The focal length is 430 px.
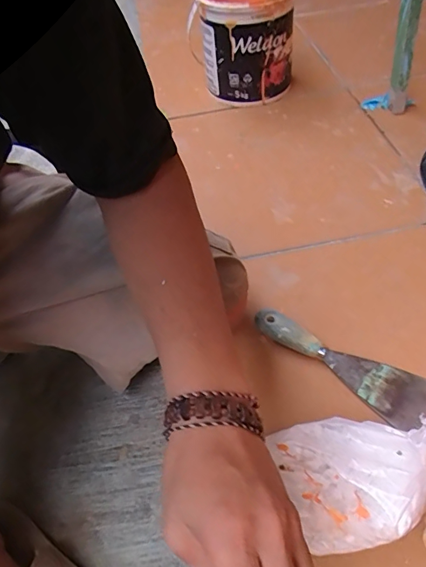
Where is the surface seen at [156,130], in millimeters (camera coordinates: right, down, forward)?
(-43, -115, 322)

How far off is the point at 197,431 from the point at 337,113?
2.486 feet

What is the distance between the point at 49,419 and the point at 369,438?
1.196 feet

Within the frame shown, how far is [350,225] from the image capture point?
2.032 feet

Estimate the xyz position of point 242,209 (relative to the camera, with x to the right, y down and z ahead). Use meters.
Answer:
(0.046, -0.116, 0.674)

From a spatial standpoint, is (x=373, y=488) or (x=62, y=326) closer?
(x=373, y=488)

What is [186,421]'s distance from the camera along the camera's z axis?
0.247 meters

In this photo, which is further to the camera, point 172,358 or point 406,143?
point 406,143

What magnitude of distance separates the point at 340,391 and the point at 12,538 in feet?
1.184

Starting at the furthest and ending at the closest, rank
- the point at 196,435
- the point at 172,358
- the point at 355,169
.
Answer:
the point at 355,169, the point at 172,358, the point at 196,435

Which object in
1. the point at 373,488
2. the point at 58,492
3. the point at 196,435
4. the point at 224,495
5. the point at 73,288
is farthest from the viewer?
the point at 58,492

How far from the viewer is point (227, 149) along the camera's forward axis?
782mm

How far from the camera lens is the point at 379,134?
29.57 inches

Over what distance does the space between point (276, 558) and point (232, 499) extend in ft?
0.101

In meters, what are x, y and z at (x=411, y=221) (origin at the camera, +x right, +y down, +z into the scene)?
(0.284, -0.089, 0.610)

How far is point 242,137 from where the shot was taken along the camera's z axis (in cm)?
79.8

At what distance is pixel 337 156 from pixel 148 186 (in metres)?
0.493

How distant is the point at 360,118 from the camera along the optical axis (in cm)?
79.1

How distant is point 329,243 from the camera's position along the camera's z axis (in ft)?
1.981

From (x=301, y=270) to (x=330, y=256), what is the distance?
0.159 feet

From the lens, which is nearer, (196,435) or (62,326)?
(196,435)

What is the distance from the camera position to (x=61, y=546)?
42.4cm

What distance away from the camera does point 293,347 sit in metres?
0.485
